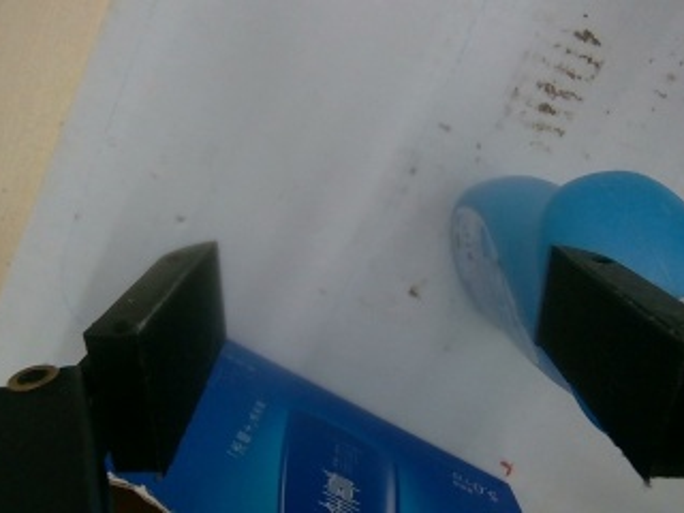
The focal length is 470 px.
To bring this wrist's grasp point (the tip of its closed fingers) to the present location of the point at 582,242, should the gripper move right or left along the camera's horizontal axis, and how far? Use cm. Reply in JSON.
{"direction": "right", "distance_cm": 6.1}

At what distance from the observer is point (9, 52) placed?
1.003 feet

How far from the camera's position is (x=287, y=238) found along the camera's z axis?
29.6 cm

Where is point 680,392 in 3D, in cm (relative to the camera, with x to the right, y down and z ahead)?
(4.9, 2.0, 6.8)

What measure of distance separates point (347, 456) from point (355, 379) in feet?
0.23

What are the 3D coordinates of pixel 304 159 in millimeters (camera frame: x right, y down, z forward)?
(-23, -60, 288)

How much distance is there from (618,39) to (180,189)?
10.95 inches

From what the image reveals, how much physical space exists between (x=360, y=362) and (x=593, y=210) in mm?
198

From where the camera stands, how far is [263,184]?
11.49 inches

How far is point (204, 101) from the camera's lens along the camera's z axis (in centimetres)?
28.6

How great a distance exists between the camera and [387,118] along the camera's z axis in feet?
0.93

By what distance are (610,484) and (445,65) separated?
0.964ft

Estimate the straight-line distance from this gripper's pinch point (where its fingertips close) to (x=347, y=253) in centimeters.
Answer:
18.2

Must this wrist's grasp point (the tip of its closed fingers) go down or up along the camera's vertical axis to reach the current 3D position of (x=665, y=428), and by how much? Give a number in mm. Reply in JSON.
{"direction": "down", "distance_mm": 18}

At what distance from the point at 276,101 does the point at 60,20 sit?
15.7 centimetres

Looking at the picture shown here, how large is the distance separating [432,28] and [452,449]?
268 millimetres

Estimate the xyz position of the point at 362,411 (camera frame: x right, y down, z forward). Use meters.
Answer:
(0.013, 0.102, 0.304)

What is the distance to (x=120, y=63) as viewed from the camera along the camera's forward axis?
285mm

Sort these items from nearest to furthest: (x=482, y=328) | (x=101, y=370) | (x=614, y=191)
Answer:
(x=101, y=370) → (x=614, y=191) → (x=482, y=328)

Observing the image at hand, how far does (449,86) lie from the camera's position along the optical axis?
278mm

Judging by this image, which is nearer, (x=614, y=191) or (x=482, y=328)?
(x=614, y=191)

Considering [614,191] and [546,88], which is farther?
[546,88]

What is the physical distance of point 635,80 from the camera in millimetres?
273

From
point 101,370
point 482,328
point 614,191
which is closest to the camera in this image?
point 101,370

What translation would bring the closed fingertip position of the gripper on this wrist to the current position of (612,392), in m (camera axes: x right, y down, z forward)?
(0.039, 0.016, -0.032)

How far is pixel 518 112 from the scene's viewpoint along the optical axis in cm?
27.8

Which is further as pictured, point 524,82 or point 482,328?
point 482,328
